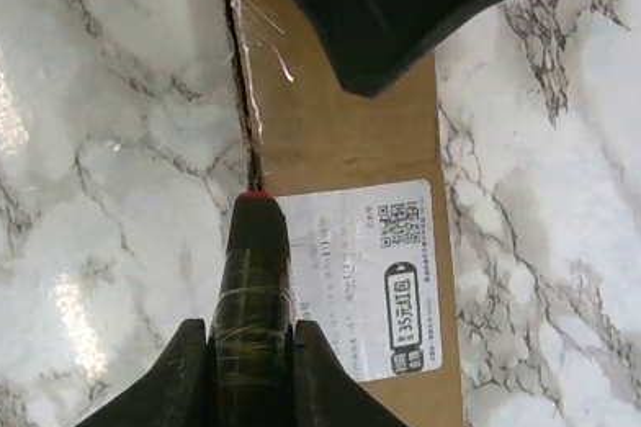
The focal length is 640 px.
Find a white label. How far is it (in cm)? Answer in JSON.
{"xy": [360, 241], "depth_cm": 24.0}
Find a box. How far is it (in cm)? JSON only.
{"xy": [349, 162], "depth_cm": 23.4}
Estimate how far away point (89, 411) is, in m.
0.320
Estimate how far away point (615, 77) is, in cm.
31.8
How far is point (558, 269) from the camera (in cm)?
33.3
